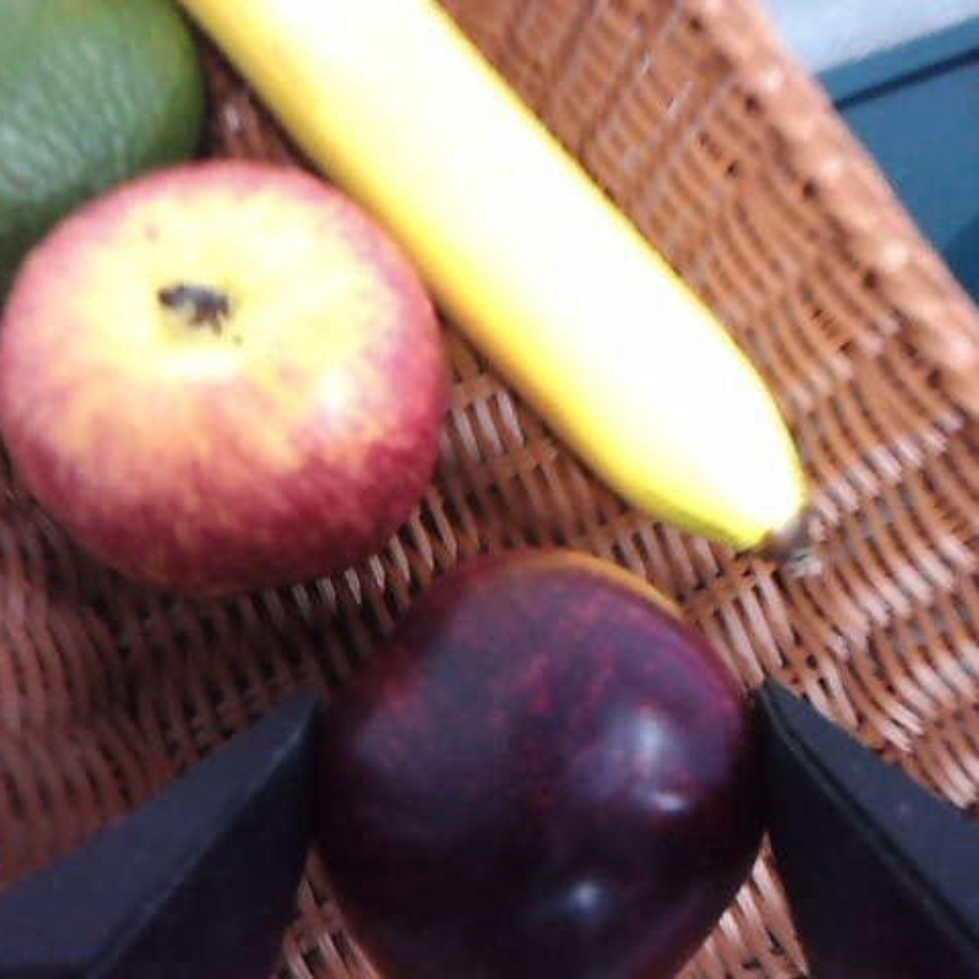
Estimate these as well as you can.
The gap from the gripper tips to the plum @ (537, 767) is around 2.1 centimeters.
